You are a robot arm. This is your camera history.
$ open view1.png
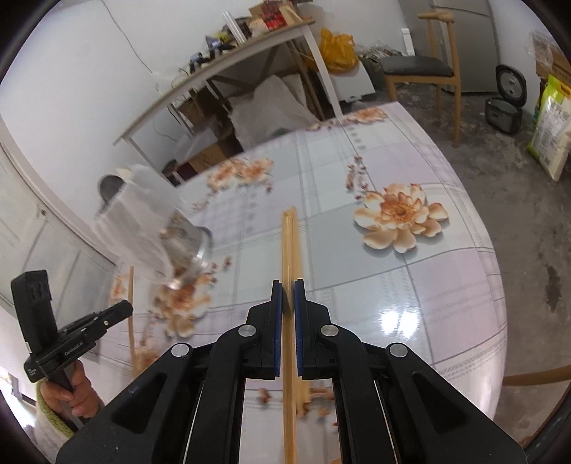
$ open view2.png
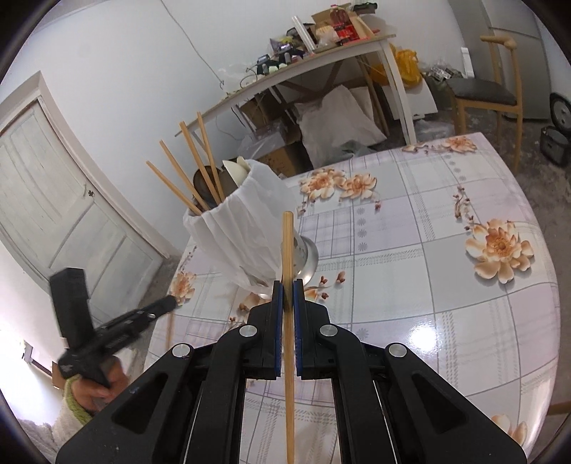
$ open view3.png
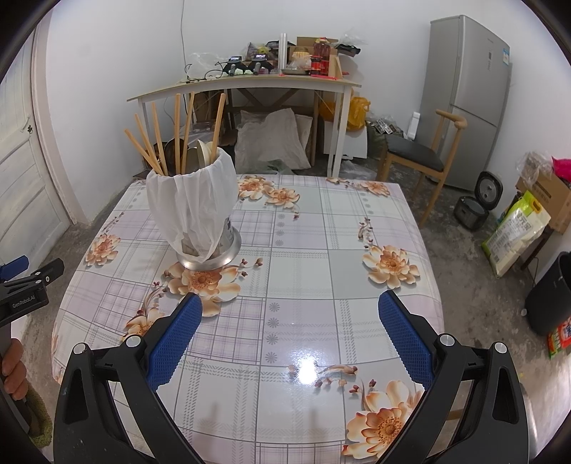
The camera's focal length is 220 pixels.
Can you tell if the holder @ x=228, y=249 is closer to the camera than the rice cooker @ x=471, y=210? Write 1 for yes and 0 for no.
1

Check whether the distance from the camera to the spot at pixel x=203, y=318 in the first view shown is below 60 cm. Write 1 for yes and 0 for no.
1

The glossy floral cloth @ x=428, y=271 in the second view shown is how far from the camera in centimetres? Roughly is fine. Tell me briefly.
The camera is 23 cm from the glossy floral cloth @ x=428, y=271 in the second view shown.

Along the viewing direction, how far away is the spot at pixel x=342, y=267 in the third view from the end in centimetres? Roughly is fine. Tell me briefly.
Looks like 22 cm.

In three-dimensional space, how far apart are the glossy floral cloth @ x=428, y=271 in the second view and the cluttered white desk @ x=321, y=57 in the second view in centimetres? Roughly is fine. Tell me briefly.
About 80 cm, straight-line.

